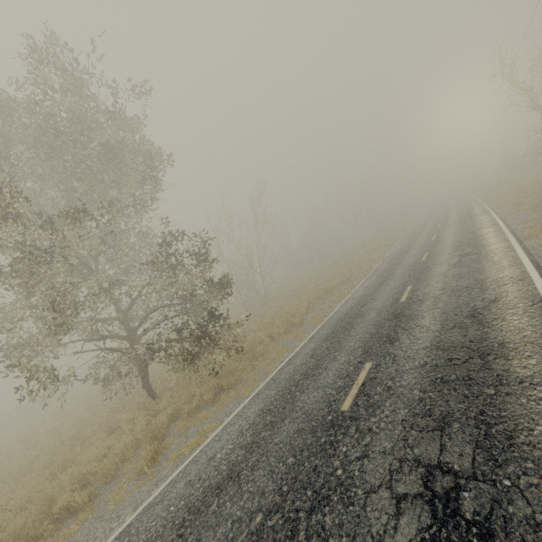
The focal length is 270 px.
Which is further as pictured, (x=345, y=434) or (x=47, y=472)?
(x=47, y=472)

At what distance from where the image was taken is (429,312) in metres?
8.04

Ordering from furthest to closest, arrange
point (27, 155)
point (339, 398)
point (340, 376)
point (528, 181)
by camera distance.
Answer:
1. point (528, 181)
2. point (27, 155)
3. point (340, 376)
4. point (339, 398)

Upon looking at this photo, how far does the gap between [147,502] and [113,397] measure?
13118mm

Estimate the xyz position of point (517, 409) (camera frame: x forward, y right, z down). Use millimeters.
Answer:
(3879, 3533, 1982)

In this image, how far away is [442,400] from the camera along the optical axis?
4602mm

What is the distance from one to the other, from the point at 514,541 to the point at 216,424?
6.73m

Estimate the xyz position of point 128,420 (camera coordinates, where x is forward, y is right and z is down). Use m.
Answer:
(11.80, -6.21, 6.51)

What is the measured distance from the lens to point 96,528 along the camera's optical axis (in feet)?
19.4

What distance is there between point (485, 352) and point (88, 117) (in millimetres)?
13540

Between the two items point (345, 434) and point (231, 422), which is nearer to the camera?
point (345, 434)

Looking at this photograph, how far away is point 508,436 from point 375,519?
206 cm

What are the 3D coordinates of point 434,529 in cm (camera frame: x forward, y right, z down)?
(293, 177, 279)

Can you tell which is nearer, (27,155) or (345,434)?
(345,434)

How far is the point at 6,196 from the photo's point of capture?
7.02 metres

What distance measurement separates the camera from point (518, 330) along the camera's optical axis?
219 inches

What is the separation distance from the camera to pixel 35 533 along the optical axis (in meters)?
6.33

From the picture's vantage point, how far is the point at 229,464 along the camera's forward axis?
5535mm

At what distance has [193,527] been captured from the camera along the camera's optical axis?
440 centimetres

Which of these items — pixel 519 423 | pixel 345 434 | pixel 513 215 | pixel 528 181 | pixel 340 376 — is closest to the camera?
pixel 519 423

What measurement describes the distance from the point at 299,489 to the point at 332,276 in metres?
20.8
